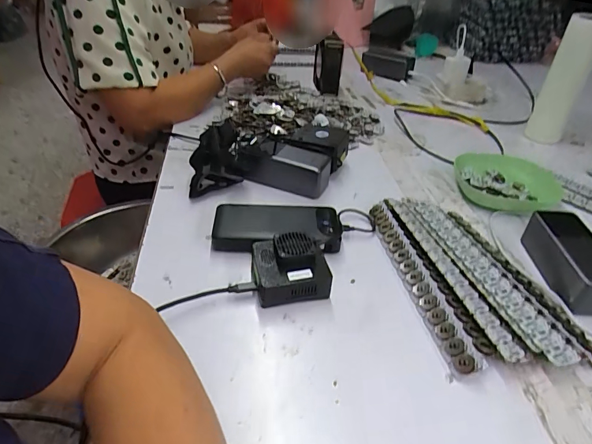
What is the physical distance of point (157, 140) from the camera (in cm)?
85.1

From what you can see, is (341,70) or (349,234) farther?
(341,70)

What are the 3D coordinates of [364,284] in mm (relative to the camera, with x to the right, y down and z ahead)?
(78, 73, 471)

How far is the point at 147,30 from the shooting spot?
2.195 feet

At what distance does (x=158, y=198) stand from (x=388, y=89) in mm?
718

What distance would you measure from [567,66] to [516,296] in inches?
22.08

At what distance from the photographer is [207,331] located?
1.316ft

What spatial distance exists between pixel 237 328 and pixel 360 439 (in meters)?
0.151

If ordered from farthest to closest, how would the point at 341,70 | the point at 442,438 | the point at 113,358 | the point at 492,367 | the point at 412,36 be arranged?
the point at 412,36 > the point at 341,70 > the point at 492,367 > the point at 442,438 > the point at 113,358

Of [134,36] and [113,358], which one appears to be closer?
[113,358]

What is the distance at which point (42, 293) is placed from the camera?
0.221 meters

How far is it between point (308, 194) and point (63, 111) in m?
1.932

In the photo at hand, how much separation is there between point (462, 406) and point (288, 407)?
6.02 inches

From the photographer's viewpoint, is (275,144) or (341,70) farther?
(341,70)

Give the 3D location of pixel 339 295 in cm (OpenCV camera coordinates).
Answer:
(4.7, 8.2, 45.1)

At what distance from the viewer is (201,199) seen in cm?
57.4

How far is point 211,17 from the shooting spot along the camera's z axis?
148.5cm

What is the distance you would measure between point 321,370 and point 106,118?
66.3cm

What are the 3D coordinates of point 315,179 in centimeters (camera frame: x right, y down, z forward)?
(2.8, -6.1, 58.8)

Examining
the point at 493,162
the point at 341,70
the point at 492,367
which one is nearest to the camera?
the point at 492,367

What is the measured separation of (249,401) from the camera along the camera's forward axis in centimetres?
35.1

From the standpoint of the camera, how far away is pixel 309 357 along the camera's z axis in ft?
1.277

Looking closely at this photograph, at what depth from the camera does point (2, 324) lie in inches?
7.81
